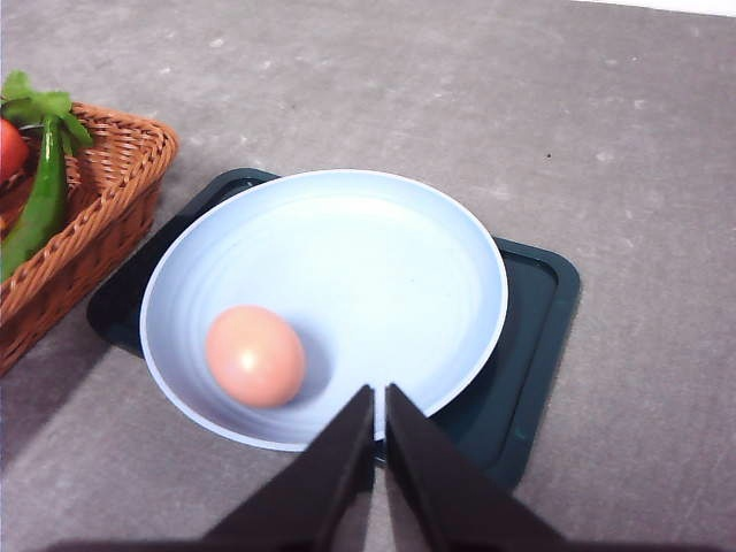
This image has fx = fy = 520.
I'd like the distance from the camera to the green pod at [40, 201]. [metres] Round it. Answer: 0.33 metres.
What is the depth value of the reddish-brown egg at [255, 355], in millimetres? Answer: 241 millimetres.
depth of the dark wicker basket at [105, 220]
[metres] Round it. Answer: 0.29 metres.
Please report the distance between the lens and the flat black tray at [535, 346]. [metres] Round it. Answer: 0.28 metres.
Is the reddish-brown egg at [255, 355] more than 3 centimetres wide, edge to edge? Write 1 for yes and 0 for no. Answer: 1
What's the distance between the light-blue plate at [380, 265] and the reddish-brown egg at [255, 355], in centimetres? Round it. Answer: 11 centimetres.
